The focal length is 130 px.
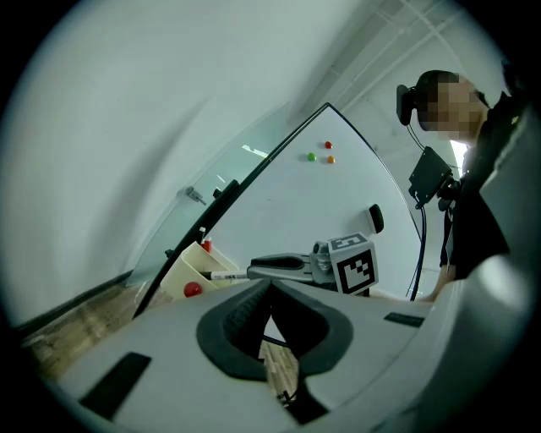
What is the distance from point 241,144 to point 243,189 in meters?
1.066

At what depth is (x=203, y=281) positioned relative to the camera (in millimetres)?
192

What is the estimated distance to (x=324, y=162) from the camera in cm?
39.8

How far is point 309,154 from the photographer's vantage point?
37.7cm

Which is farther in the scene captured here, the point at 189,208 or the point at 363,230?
the point at 189,208

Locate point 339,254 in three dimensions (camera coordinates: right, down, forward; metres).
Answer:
(0.086, 0.050, 0.145)

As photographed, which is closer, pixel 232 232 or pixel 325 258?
pixel 325 258

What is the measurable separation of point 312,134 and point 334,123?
6.12 inches

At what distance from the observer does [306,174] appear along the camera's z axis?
0.376 m

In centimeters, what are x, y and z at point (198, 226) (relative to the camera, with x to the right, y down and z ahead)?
(-17.2, 2.7, 27.9)

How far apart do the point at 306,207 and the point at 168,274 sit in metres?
0.365

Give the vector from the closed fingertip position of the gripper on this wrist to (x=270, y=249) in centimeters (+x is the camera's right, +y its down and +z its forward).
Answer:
(-0.7, 3.9, 21.8)

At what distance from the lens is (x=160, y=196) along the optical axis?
64.8cm

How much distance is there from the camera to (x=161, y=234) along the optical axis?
2.848 ft

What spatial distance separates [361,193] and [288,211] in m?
0.321

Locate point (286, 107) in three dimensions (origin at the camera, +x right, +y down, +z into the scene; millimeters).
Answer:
(192, -1330, 1303)

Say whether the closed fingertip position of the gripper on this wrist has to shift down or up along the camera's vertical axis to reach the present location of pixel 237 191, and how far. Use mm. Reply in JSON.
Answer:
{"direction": "up", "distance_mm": 114}

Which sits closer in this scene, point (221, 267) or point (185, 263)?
point (185, 263)

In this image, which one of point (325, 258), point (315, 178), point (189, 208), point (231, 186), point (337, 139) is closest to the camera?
point (325, 258)

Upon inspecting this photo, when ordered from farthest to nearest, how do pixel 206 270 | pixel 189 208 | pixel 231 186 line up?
pixel 189 208 > pixel 231 186 > pixel 206 270

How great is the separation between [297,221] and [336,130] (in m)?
0.419

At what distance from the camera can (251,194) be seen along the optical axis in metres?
0.330

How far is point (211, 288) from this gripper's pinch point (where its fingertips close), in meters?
0.159

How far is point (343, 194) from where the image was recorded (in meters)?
0.406

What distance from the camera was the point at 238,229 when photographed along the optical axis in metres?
0.314

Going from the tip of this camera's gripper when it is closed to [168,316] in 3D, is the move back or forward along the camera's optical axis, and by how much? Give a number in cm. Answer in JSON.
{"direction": "back", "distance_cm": 6.9}

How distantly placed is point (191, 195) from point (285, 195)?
0.889 m
